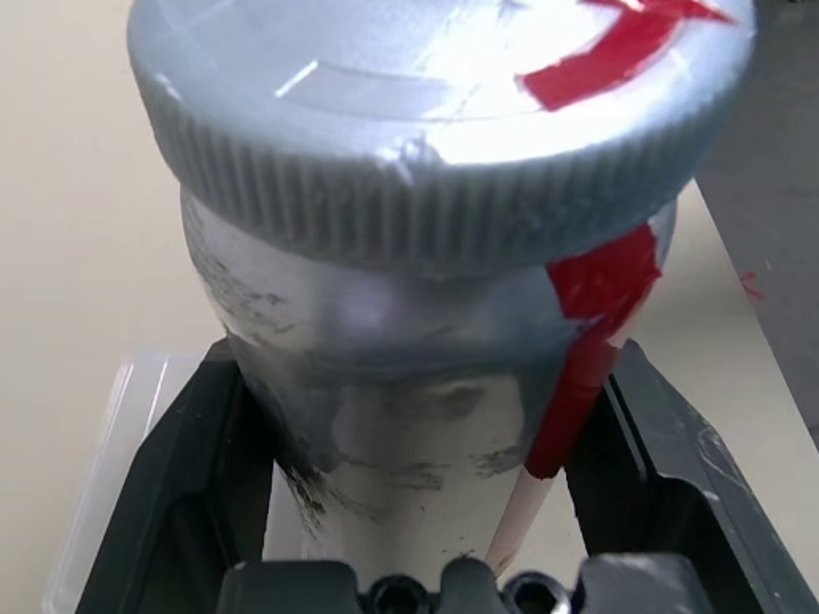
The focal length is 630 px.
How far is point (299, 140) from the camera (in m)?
0.049
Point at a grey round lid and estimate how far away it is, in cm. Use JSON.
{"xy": [439, 99], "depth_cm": 5.0}
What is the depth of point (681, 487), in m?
0.078
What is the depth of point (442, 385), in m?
0.068
